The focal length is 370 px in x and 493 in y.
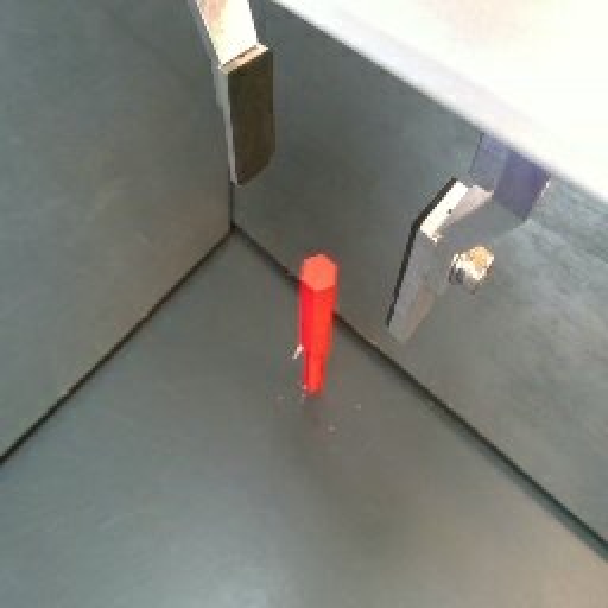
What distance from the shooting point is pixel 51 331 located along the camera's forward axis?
11.12 inches

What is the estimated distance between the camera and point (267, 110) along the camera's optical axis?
15.9 cm

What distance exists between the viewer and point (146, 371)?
1.002ft

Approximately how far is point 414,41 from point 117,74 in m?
0.312

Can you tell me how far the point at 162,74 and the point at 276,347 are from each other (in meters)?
0.210

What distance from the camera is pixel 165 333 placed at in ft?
1.058

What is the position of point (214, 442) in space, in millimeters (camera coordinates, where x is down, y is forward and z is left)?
(77, 278, 61)

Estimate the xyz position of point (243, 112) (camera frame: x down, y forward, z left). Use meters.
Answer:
(-0.060, 0.153, 0.022)

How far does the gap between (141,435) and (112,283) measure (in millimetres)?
98

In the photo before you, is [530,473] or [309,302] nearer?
[309,302]

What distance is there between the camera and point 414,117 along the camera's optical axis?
29.2 cm

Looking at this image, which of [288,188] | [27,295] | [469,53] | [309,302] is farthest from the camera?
[288,188]

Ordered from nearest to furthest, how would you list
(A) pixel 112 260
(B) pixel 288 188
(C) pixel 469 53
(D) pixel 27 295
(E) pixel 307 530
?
(C) pixel 469 53
(E) pixel 307 530
(D) pixel 27 295
(A) pixel 112 260
(B) pixel 288 188

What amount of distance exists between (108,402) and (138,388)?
24 mm

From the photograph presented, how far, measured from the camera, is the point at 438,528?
25.1cm

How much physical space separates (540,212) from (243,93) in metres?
0.218

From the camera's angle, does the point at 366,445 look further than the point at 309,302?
Yes

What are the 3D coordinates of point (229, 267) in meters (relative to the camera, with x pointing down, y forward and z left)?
(-0.029, 0.359, 0.065)

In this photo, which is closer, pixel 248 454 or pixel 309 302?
pixel 309 302

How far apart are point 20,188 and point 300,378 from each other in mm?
235

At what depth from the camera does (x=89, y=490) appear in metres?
0.261

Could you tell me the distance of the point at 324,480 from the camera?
266 millimetres

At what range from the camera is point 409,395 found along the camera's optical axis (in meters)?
0.298
